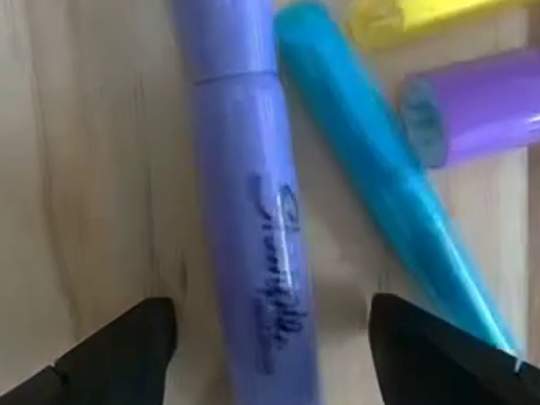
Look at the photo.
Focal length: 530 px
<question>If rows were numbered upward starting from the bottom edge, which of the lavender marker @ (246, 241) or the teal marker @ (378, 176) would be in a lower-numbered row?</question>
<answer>the lavender marker</answer>
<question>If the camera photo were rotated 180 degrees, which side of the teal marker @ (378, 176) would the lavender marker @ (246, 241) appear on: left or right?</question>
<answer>right</answer>
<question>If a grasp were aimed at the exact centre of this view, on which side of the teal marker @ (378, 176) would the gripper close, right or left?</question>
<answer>left</answer>
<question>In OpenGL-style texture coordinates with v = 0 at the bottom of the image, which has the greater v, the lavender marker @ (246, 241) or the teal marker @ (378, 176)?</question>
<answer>the teal marker</answer>
